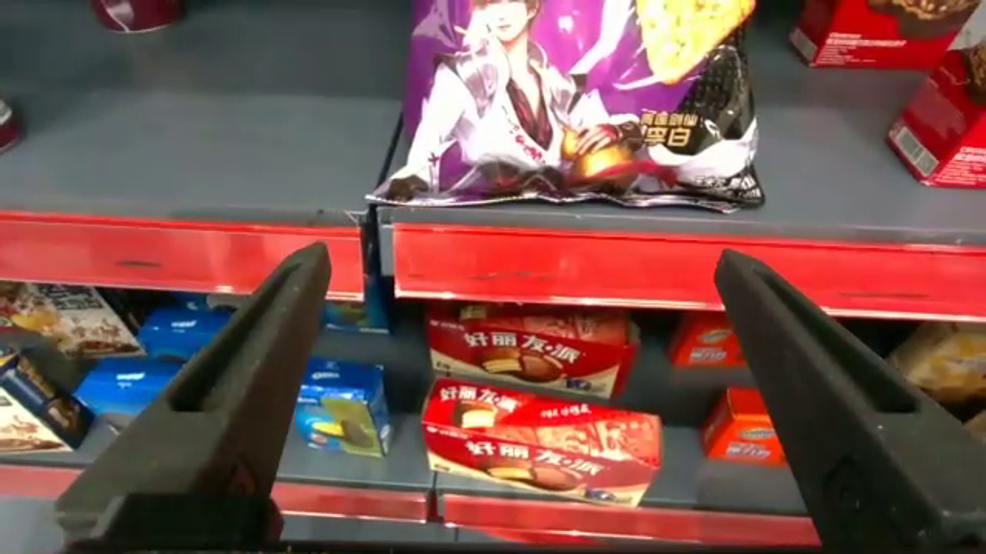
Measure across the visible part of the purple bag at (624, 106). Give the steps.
True size ≈ 15.6 cm
Edge pixels: (404, 106), (752, 106)
Size in the image = 752 − 404 = 348 px
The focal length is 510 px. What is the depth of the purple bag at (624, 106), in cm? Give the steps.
Depth = focal length × true size ÷ size in the image = 510 × 15.6 ÷ 348 = 22.9 cm
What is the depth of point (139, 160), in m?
0.28
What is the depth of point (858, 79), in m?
0.34
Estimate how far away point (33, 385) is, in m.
0.51
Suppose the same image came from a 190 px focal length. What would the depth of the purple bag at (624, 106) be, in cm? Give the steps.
Depth = focal length × true size ÷ size in the image = 190 × 15.6 ÷ 348 = 8.5 cm
